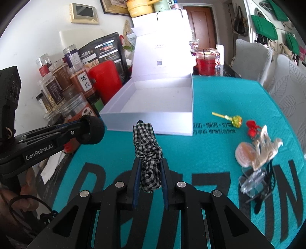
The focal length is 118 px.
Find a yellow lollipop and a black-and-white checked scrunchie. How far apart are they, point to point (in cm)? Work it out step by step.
Yellow lollipop: at (234, 120), depth ≈ 21.3 cm
Black-and-white checked scrunchie: at (146, 145), depth ≈ 13.2 cm
Offset in the image plane ≈ 19.6 cm
Depth offset = 21.3 - 13.2 = 8.1 cm
Straight-line distance = sqrt(offset in the image plane^2 + depth offset^2) = sqrt(19.6^2 + 8.1^2) = 21.2 cm
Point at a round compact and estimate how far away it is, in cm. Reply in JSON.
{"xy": [243, 154], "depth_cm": 15.9}
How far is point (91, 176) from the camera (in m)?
0.22
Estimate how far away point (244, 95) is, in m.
0.28
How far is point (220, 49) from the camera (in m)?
0.49
